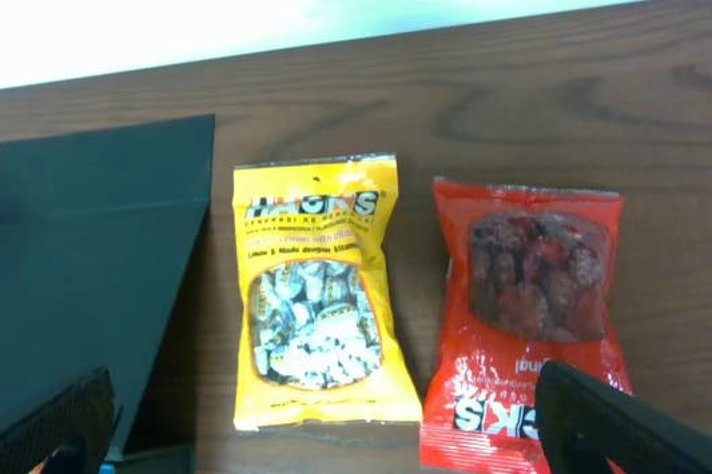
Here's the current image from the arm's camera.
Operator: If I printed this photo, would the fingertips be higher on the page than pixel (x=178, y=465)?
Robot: Yes.
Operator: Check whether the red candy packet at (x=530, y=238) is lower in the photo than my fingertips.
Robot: No.
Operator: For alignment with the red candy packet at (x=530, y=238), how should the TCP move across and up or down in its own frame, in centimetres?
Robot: It's 12.3 centimetres to the right and 3.3 centimetres down.
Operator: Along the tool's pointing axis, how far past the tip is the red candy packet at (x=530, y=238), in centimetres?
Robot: 15.8 centimetres ahead.
